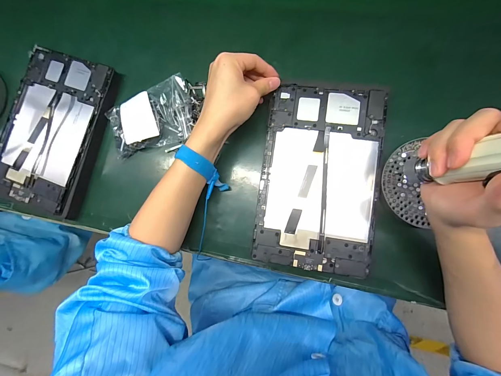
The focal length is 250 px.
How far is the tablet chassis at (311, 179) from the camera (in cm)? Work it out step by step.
Endpoints: (331, 86), (306, 270)
Actual size ≈ 24.5 cm
Size in the image = sqrt((331 - 306)^2 + (270 - 86)^2) = 186 px
Depth = focal length * actual size / size in the image = 250 * 24.5 / 186 = 32.9 cm
